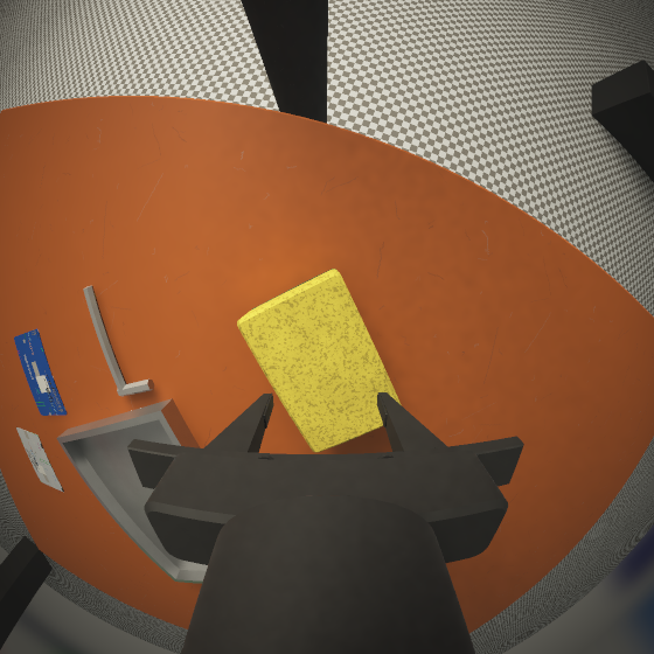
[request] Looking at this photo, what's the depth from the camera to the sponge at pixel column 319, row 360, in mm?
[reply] Maybe 155 mm.
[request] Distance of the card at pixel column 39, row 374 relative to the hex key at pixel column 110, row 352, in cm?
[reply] approx 12.0 cm
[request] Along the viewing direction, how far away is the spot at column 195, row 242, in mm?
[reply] The spot at column 195, row 242 sits about 172 mm away.
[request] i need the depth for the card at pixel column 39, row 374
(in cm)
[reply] The camera is 19.4 cm from the card at pixel column 39, row 374.
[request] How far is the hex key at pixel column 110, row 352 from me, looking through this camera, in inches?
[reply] 7.2 in from the camera.
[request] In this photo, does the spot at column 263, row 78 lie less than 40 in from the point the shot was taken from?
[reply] Yes
